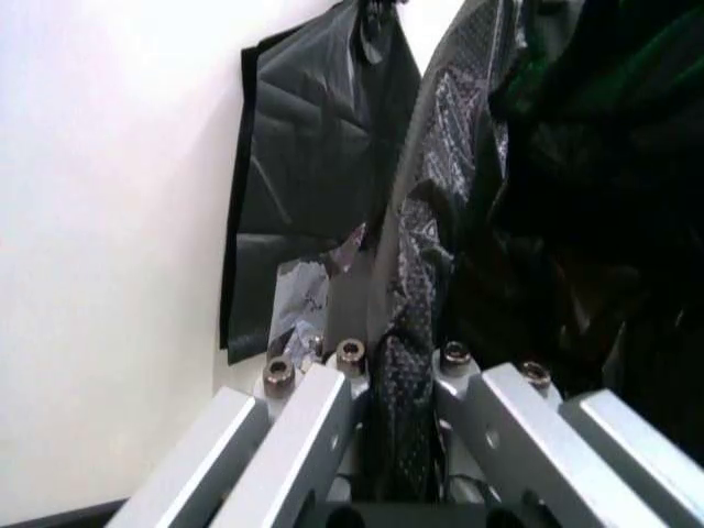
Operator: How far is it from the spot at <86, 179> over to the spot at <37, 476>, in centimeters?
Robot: Estimated: 23.9 centimeters.
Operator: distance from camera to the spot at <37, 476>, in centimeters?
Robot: 36.6 centimeters from the camera.
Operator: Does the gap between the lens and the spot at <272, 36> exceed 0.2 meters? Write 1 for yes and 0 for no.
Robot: 1
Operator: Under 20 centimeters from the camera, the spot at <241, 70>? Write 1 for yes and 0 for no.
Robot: 0
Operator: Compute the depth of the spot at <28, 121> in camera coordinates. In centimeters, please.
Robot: Roughly 30.7 centimeters from the viewpoint.
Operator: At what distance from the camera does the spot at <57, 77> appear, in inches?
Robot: Roughly 12.3 inches from the viewpoint.
